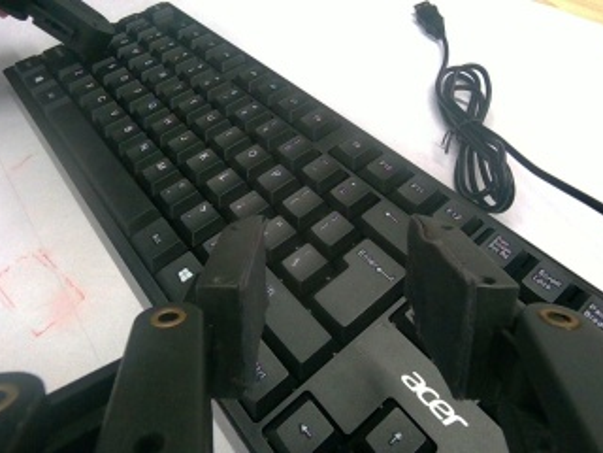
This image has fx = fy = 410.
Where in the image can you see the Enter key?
(368, 274)
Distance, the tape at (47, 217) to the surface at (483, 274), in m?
I can't find the tape in this picture.
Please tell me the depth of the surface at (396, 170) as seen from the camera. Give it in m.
0.184m
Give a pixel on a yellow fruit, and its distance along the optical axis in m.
I can't see the yellow fruit here.
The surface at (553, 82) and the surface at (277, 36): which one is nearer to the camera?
the surface at (553, 82)
